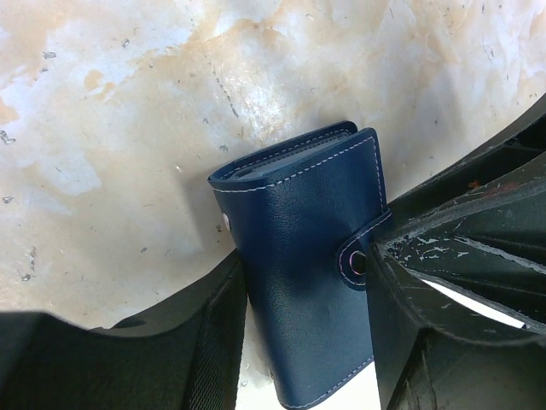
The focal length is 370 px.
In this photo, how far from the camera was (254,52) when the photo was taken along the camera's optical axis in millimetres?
143

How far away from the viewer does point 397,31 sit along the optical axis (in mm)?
165

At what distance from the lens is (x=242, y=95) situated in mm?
144

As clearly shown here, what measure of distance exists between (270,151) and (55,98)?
0.073 m

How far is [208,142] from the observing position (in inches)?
5.62

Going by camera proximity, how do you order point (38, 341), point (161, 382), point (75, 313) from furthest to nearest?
point (75, 313) > point (161, 382) > point (38, 341)

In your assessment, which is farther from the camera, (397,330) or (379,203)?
(379,203)

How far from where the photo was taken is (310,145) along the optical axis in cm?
15.0

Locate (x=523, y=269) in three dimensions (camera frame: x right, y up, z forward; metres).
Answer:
(0.091, -0.024, 0.125)

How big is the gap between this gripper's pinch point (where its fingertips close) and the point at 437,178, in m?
0.063

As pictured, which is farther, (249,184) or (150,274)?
(150,274)

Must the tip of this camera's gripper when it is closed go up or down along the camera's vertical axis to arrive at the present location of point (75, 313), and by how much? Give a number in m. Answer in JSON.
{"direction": "down", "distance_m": 0.019}

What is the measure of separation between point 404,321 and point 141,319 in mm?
57

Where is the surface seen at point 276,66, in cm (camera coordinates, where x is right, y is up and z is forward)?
(0.2, 5.5, 14.7)

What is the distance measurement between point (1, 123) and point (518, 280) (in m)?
0.181

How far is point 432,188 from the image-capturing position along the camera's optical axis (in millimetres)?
153

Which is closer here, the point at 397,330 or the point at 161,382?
the point at 161,382

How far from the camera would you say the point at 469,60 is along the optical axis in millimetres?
184

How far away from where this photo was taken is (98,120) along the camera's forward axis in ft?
0.421

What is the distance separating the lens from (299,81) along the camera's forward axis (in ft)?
0.497

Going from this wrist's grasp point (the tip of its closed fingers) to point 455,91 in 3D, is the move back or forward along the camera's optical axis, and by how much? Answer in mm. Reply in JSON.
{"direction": "forward", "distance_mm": 36}

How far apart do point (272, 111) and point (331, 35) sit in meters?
0.042

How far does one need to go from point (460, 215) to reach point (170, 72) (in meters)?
0.114

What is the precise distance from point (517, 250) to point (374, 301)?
0.055 meters

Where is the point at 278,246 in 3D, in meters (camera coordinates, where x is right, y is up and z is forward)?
(0.002, -0.014, 0.129)

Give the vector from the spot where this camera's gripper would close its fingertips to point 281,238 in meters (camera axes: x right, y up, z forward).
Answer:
(-0.012, 0.008, -0.019)

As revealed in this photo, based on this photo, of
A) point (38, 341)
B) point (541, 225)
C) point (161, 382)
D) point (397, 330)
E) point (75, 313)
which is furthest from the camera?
point (75, 313)
